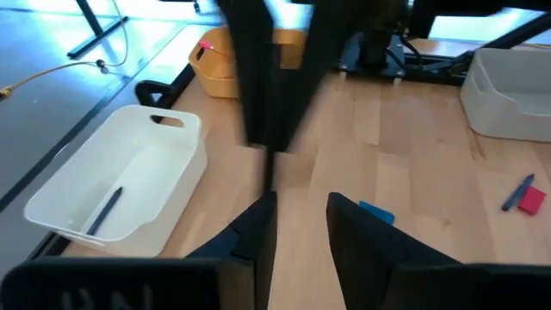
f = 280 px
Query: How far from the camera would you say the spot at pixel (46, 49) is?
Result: It's 240.5 cm away.
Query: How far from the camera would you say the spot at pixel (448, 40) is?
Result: It's 64.6 cm away.
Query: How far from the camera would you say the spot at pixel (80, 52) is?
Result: It's 235.9 cm away.
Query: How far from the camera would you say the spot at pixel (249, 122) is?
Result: It's 12.1 cm away.
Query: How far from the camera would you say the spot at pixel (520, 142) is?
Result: It's 44.2 cm away.
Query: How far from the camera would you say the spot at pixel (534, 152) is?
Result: It's 42.7 cm away.
